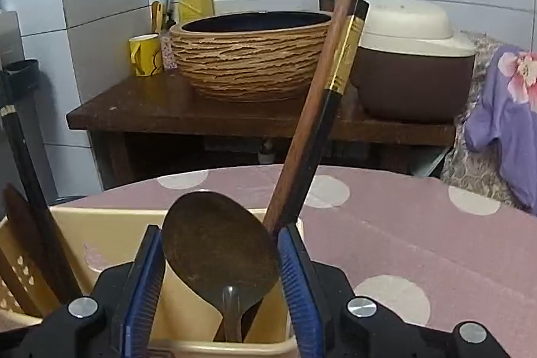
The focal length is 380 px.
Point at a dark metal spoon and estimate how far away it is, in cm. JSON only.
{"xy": [216, 246], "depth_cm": 12.2}
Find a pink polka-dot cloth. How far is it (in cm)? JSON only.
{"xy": [444, 257], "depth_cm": 30.4}
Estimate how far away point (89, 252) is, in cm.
17.7
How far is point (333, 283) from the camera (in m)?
0.087
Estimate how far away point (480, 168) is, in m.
0.554
